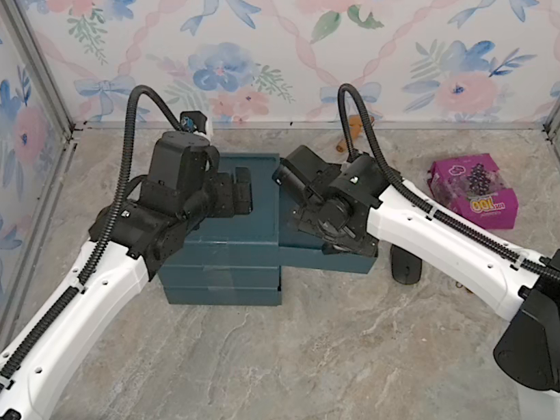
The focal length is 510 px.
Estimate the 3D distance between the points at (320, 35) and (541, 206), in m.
0.597
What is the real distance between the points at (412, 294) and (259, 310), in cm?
29.0
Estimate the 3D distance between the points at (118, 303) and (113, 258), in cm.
4.5
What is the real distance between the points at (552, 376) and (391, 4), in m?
0.749
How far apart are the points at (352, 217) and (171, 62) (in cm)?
70.1
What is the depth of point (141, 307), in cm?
94.8
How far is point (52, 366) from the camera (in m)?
0.432
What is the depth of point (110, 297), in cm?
48.6
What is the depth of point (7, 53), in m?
1.062
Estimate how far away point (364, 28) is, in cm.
107.5
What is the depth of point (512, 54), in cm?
112.5
